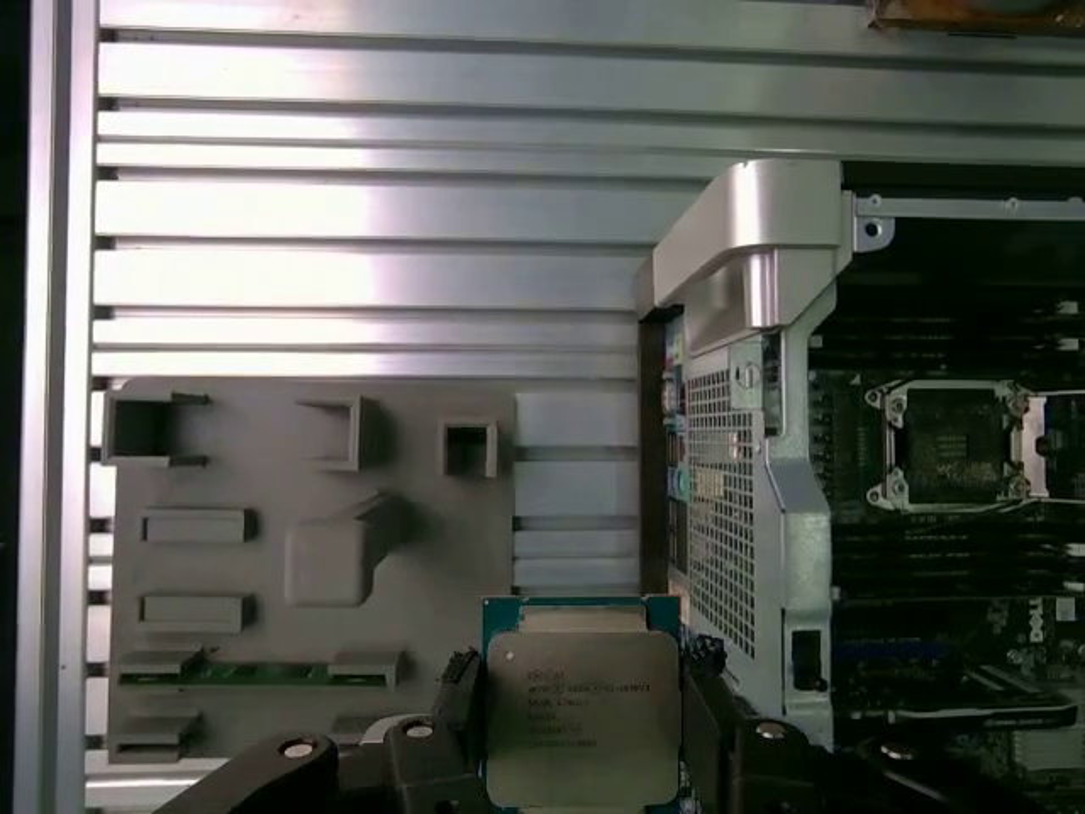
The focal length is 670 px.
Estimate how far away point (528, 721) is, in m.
0.147
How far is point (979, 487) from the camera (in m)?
0.381
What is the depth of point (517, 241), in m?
0.390
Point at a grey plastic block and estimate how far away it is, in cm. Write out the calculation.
Pixel: (221, 526)
Opposite edges: (141, 526), (253, 526)
Size in the image = 253 - 141 = 112 px
Real size: about 5.9 cm
Depth = focal length * real size / size in the image = 670 * 5.9 / 112 = 35.3 cm
